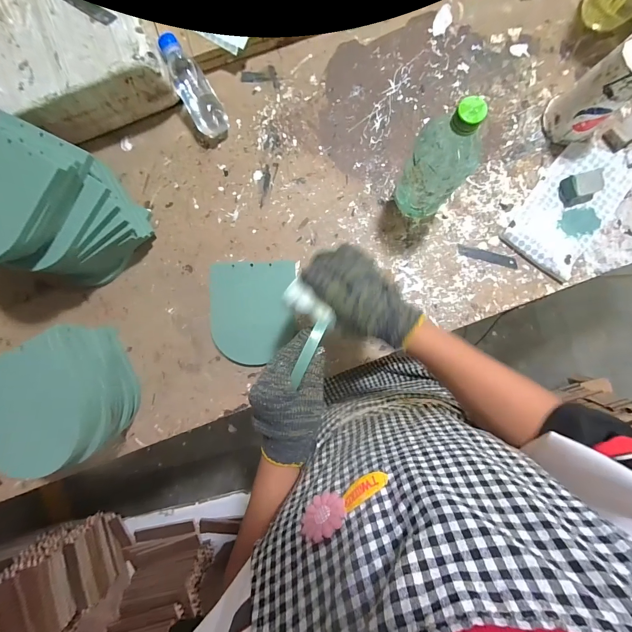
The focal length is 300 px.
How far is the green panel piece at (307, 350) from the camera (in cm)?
32.9
